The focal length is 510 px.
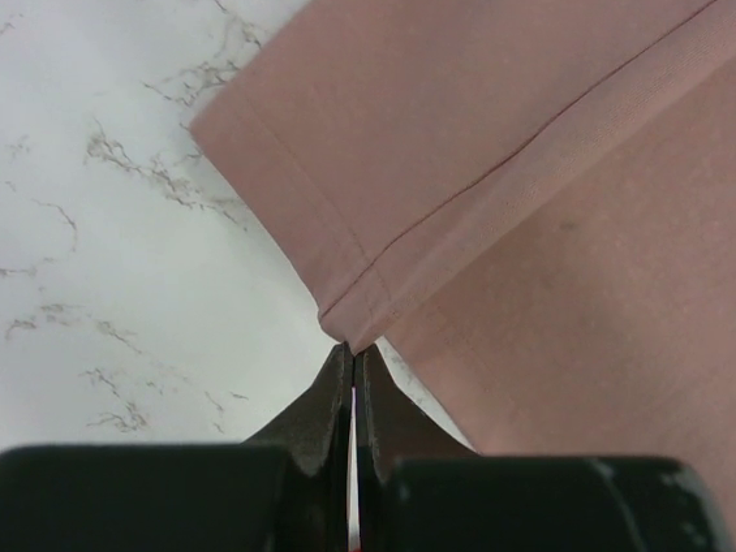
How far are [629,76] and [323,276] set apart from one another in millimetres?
135

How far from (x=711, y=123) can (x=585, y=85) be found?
4.9 centimetres

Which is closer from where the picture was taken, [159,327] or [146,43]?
[146,43]

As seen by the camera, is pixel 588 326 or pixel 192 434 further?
pixel 192 434

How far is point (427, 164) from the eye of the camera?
0.202 metres

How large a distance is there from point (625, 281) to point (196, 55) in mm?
200

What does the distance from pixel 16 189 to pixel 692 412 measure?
1.045 feet

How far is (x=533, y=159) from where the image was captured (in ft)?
0.647

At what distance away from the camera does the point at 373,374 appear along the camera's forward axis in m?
0.115

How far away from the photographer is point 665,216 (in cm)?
20.1

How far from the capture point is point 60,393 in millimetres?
257

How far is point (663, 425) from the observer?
0.715 ft

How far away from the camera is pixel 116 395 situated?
0.828 ft

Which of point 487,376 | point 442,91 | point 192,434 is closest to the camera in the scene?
point 442,91

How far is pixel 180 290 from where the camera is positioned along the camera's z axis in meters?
0.236

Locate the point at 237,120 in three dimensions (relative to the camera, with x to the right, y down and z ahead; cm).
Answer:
(-5.4, -6.4, 21.3)

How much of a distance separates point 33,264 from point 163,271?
0.068m

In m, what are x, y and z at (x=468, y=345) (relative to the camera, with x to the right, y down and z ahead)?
(0.044, 0.030, 0.222)

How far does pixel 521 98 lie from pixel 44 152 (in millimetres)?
208

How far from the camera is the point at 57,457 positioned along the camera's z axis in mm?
33

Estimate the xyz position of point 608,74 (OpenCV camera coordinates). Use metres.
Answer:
(0.088, -0.074, 0.190)

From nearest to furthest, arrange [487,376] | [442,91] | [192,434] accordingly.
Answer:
[442,91] → [487,376] → [192,434]
